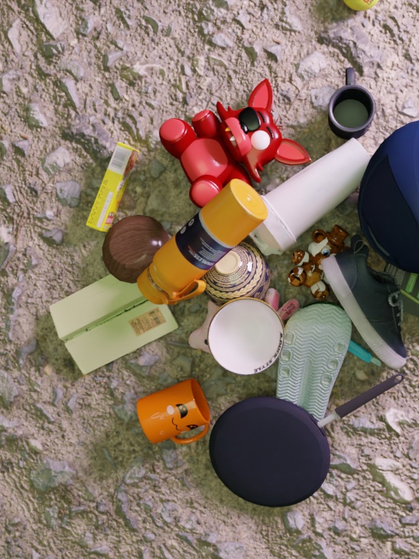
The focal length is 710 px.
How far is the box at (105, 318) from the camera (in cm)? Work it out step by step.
Edges: (71, 357), (168, 306)
Actual size across the line of sight ≈ 18.2 cm
Apparent size = sqrt((168 - 71)^2 + (357 - 306)^2) = 110 px
Depth = focal length * actual size / apparent size = 710 * 18.2 / 110 = 117.5 cm
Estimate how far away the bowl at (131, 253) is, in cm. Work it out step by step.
Edges: (152, 217), (109, 273)
Actual size across the line of sight ≈ 11.4 cm
Apparent size = sqrt((152 - 109)^2 + (273 - 217)^2) = 71 px
Depth = focal length * actual size / apparent size = 710 * 11.4 / 71 = 114.0 cm
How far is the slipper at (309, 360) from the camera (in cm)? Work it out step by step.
Edges: (328, 303), (294, 404)
Actual size across the line of sight ≈ 17.0 cm
Apparent size = sqrt((328 - 294)^2 + (404 - 303)^2) = 107 px
Depth = focal length * actual size / apparent size = 710 * 17.0 / 107 = 112.8 cm
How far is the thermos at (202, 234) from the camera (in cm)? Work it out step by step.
Edges: (149, 301), (258, 193)
Actual size across the line of sight ≈ 23.2 cm
Apparent size = sqrt((258 - 149)^2 + (301 - 193)^2) = 153 px
Depth = focal length * actual size / apparent size = 710 * 23.2 / 153 = 107.7 cm
